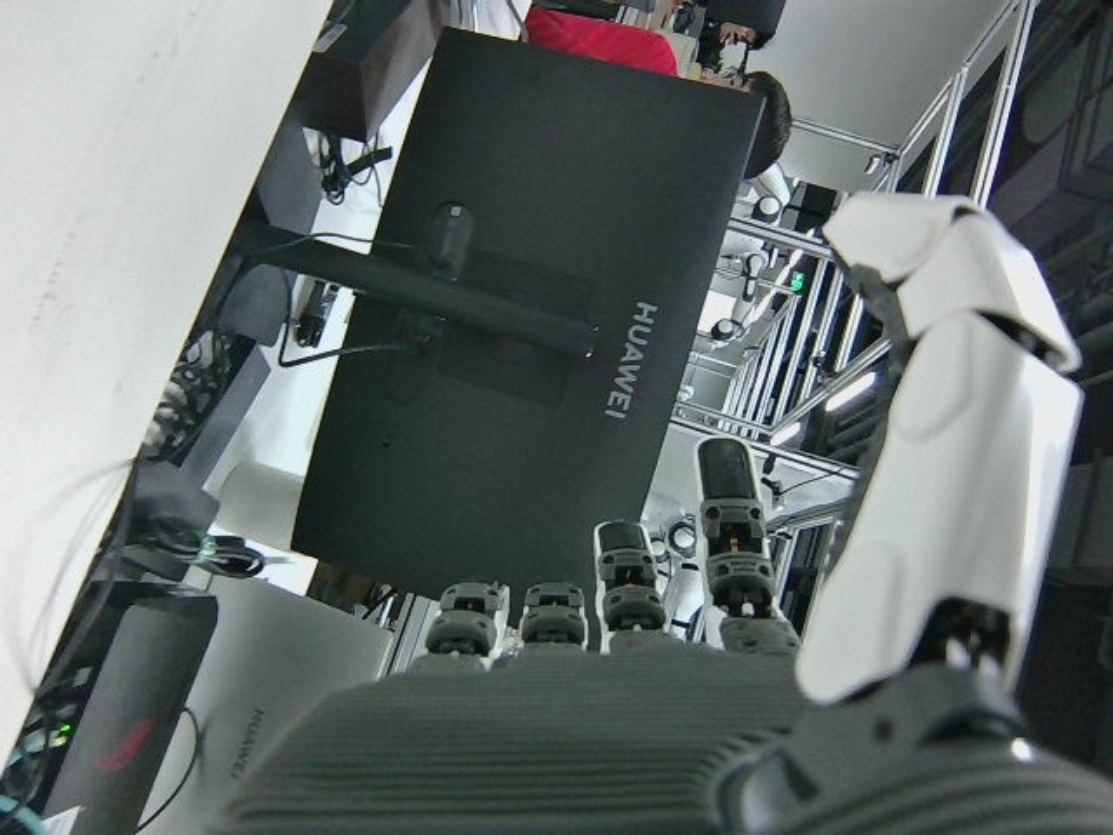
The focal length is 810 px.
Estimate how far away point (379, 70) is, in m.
0.73
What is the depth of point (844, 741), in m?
0.08
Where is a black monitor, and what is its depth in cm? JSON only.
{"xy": [473, 460], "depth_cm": 74.2}
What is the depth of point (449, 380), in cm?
74.8
